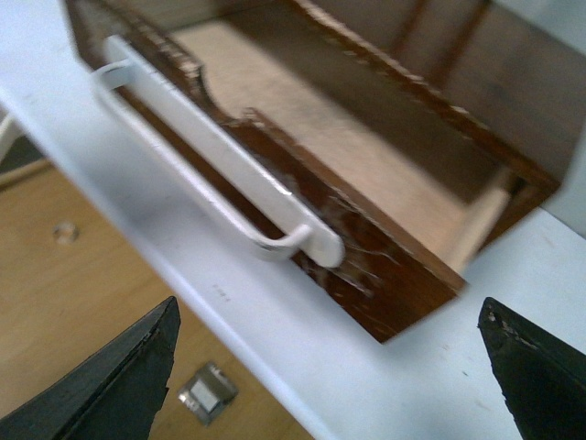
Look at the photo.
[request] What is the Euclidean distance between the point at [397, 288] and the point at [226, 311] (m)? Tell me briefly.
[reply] Close to 0.189 meters.
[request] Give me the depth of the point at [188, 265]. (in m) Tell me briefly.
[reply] 0.345 meters.
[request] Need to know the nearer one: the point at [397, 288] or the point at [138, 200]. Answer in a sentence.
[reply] The point at [397, 288] is nearer.
